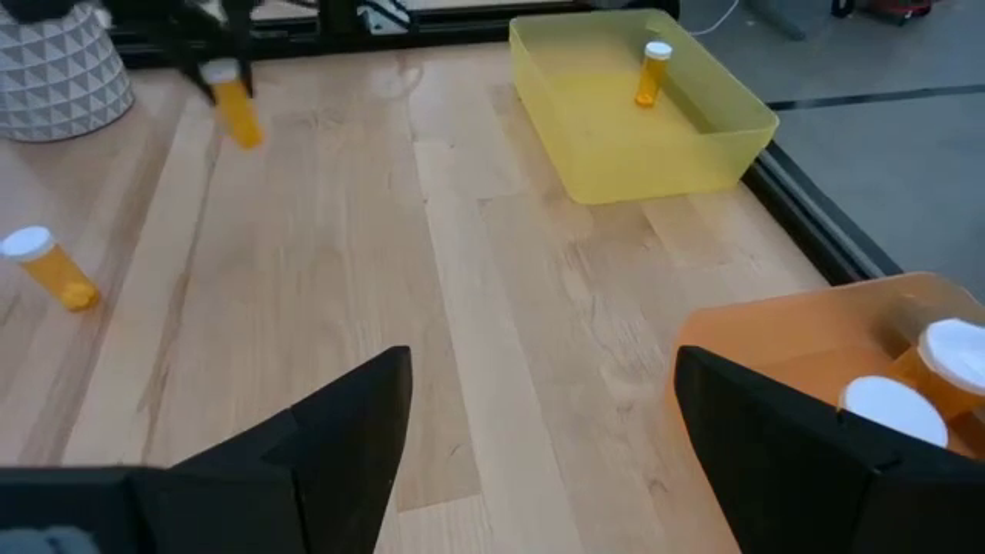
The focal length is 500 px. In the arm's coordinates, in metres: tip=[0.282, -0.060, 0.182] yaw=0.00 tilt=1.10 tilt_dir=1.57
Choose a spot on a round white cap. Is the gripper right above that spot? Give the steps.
Round white cap: at (951, 337)
Going straight down, the gripper lands: below the image
Offset right in the image ≈ 0.244 m
Offset up in the image ≈ 0.103 m
Image right, in the arm's axes = (cos(yaw), sin(yaw)) = (cos(0.00), sin(0.00)) = (1.000, 0.000)
Image up, in the arm's axes = (-sin(yaw), cos(yaw)) = (0.000, 1.000)
Move = offset right × image right + offset up × image up = 0.244 × (1.000, 0.000) + 0.103 × (0.000, 1.000) = (0.244, 0.103) m
New position = tip + move = (0.282, -0.060) + (0.244, 0.103) = (0.526, 0.043) m
Length of the move = √(0.244² + 0.103²) = 0.265 m
Lined up (within 0.02 m)? 0.265 ≥ 0.02, so no
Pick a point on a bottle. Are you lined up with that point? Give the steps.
Bottle: at (28, 246)
Going straight down, the gripper lands: below the image
Offset right in the image ≈ -0.306 m
Offset up in the image ≈ 0.166 m
Image right, in the arm's axes = (cos(yaw), sin(yaw)) = (cos(0.00), sin(0.00)) = (1.000, 0.000)
Image up, in the arm's axes = (-sin(yaw), cos(yaw)) = (0.000, 1.000)
Move = offset right × image right + offset up × image up = -0.306 × (1.000, 0.000) + 0.166 × (0.000, 1.000) = (-0.306, 0.166) m
New position = tip + move = (0.282, -0.060) + (-0.306, 0.166) = (-0.024, 0.106) m
Length of the move = √((-0.306)² + 0.166²) = 0.348 m
Lined up (within 0.02 m)? 0.348 ≥ 0.02, so no
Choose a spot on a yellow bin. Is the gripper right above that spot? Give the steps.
Yellow bin: at (631, 153)
Going straight down, the gripper lands: below the image
Offset right in the image ≈ 0.101 m
Offset up in the image ≈ 0.289 m
Image right, in the arm's axes = (cos(yaw), sin(yaw)) = (cos(0.00), sin(0.00)) = (1.000, 0.000)
Image up, in the arm's axes = (-sin(yaw), cos(yaw)) = (0.000, 1.000)
Move = offset right × image right + offset up × image up = 0.101 × (1.000, 0.000) + 0.289 × (0.000, 1.000) = (0.101, 0.289) m
New position = tip + move = (0.282, -0.060) + (0.101, 0.289) = (0.383, 0.229) m
Length of the move = √(0.101² + 0.289²) = 0.306 m
Lined up (within 0.02 m)? 0.306 ≥ 0.02, so no
